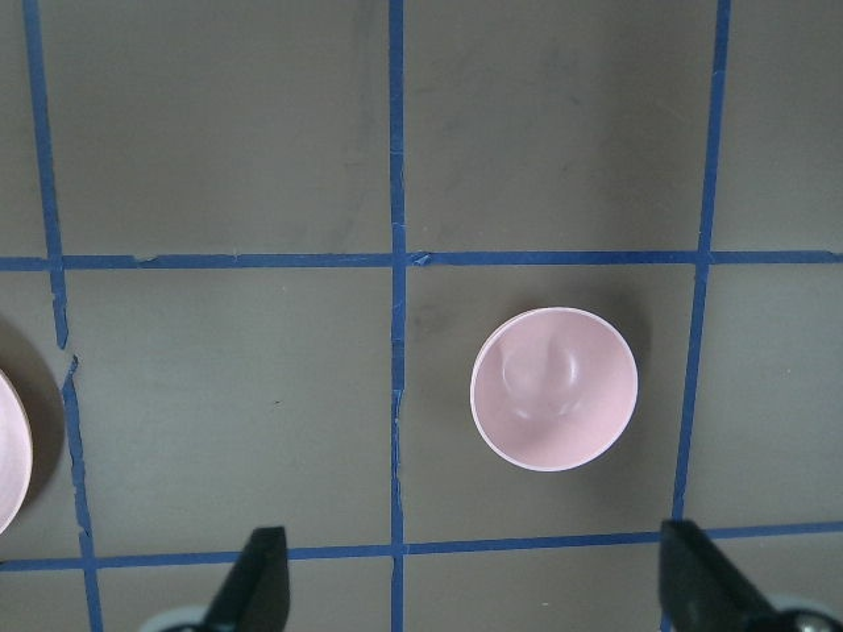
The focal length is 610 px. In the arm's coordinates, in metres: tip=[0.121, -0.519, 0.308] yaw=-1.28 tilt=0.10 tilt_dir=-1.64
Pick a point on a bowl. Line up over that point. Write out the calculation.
Bowl: pixel (555, 389)
Where the gripper would land: (406, 340)
Gap right in the picture ≈ 0.115 m
Gap up in the picture ≈ -0.043 m
Picture right, in the arm's axes = (cos(yaw), sin(yaw)) = (cos(-1.28), sin(-1.28)) = (0.287, -0.958)
Picture up, in the arm's axes = (-sin(yaw), cos(yaw)) = (0.958, 0.287)
Move = gap right × picture right + gap up × picture up = 0.115 × (0.287, -0.958) + (-0.043) × (0.958, 0.287) = (-0.008, -0.123) m
Goal = tip + move = (0.121, -0.519) + (-0.008, -0.123) = (0.113, -0.642) m
Length of the move = √((-0.008)² + (-0.123)²) = 0.123 m
Already lined up (within 0.02 m)? 0.123 ≥ 0.02, so no
